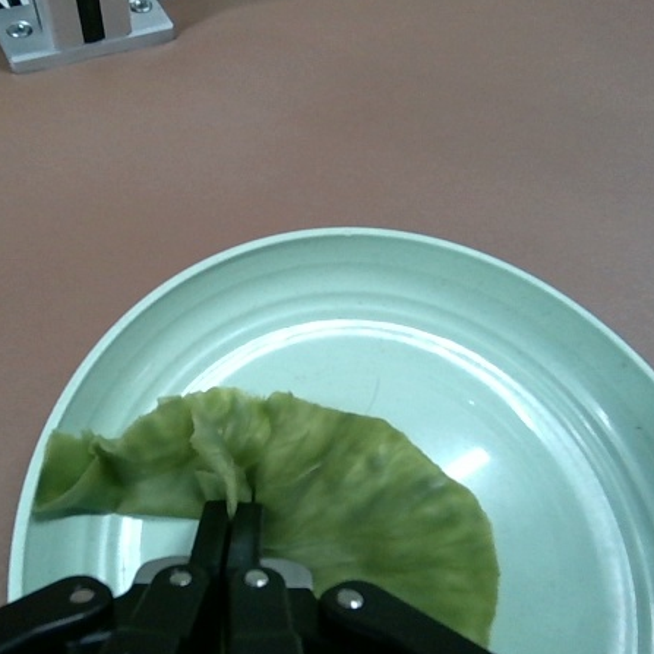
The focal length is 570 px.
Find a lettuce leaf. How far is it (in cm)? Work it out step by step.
Position in the image: (362, 508)
Endpoints: (85, 432), (495, 550)
Size in pixels = √((495 − 85)² + (550 − 432)²) = 427 px
Real size ≈ 11.7 cm
Distance = focal length × real size / size in pixels = 570 × 11.7 / 427 = 15.6 cm
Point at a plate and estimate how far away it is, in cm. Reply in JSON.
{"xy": [411, 329], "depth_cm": 19.9}
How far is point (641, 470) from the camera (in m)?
0.17
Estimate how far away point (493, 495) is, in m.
0.17
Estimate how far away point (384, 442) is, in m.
0.16
